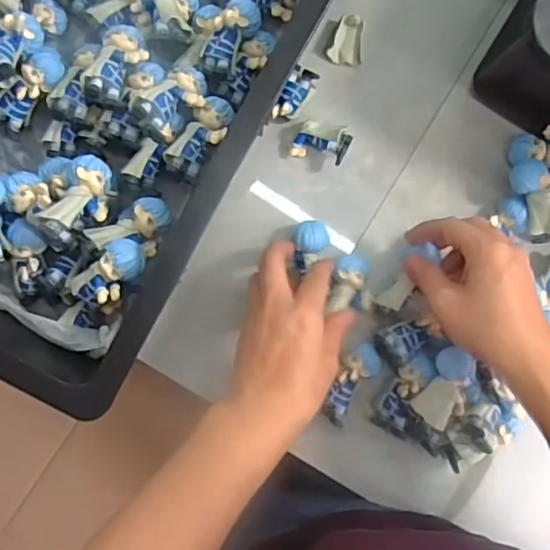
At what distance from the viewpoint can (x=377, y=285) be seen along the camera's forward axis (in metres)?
0.459

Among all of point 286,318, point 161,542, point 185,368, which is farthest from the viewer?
point 185,368

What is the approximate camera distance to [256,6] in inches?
16.43

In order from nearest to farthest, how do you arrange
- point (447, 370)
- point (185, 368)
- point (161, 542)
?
1. point (161, 542)
2. point (447, 370)
3. point (185, 368)

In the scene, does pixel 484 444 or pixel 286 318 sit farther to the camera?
pixel 484 444

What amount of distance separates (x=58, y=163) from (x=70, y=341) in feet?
0.405

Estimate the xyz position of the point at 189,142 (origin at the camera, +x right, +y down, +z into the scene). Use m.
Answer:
(-0.058, -0.089, 0.400)

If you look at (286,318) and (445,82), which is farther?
(445,82)

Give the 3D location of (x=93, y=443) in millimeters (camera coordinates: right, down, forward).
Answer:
(-381, 352, 1293)

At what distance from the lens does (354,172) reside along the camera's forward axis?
0.468 metres

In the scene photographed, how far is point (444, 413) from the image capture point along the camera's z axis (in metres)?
0.425

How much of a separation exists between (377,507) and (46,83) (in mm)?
394

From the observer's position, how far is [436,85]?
468 millimetres

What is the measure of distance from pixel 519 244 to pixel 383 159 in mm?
126

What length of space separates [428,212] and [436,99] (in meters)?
0.091

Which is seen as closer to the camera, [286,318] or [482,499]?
[286,318]

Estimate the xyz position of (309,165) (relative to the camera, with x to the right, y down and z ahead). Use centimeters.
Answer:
(2.7, -8.6, 46.5)

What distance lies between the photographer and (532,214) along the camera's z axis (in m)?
0.437

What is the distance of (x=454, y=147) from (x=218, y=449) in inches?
11.56

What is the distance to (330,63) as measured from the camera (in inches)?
18.22

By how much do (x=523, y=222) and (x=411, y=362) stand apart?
135 millimetres

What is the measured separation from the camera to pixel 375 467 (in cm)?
46.6

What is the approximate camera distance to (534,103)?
440 mm
